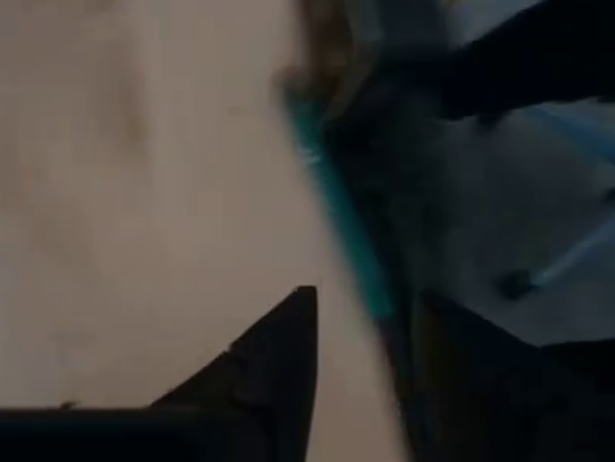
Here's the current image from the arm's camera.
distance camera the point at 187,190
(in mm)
168 mm.

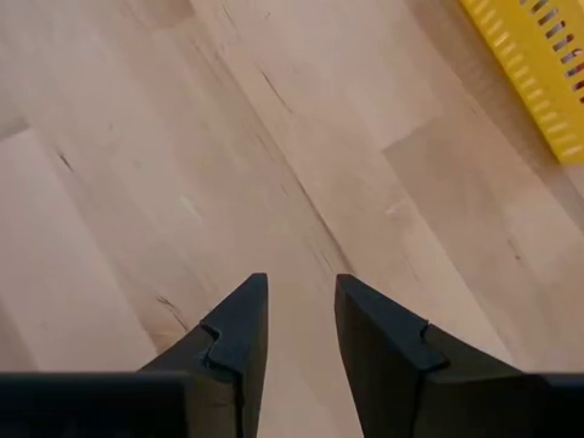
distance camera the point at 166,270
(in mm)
162 mm.

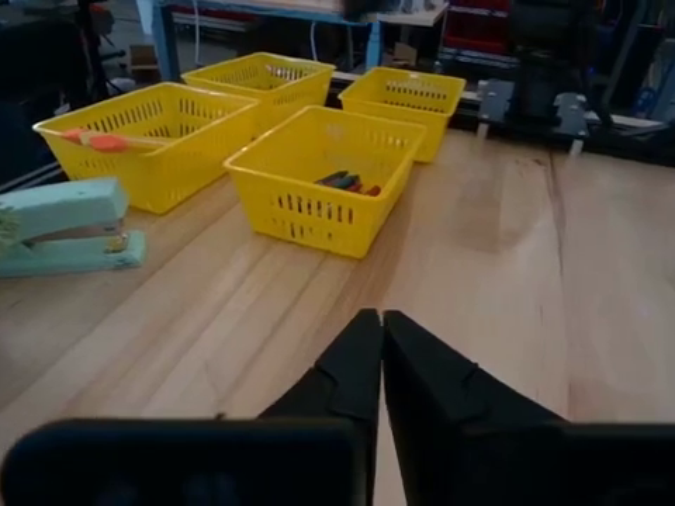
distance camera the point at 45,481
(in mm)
36 mm.

